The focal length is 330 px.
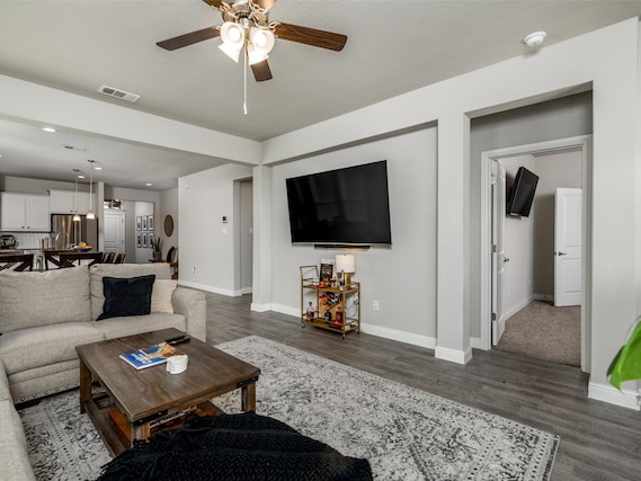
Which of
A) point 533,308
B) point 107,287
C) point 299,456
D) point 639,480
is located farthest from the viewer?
point 533,308

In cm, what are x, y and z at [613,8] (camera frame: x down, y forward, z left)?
(-155, 223, -195)

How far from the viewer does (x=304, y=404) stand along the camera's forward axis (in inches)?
93.0

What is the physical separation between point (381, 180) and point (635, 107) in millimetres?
2086

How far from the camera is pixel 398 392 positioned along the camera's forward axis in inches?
101

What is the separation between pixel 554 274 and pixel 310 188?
446 cm

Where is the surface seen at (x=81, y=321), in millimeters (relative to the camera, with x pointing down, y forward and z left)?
(734, 2902, 2163)

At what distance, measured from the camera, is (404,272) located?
12.5 feet

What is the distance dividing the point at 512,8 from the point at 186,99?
3.03 m

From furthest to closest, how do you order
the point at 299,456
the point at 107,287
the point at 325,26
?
the point at 107,287 → the point at 325,26 → the point at 299,456

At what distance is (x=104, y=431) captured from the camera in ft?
6.11

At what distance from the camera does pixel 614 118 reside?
2.41m

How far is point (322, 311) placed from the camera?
4.33m

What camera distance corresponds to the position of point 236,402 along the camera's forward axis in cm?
236

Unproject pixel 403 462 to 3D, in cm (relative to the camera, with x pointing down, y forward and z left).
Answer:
(121, 179, -45)

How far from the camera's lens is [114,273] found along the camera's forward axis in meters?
3.21

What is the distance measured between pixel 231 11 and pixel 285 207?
338 cm

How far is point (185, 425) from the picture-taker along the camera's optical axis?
1144mm

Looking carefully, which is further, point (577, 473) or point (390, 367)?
point (390, 367)

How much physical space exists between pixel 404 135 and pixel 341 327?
7.75 ft

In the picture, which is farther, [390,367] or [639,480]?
[390,367]

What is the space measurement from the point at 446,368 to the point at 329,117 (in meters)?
3.13
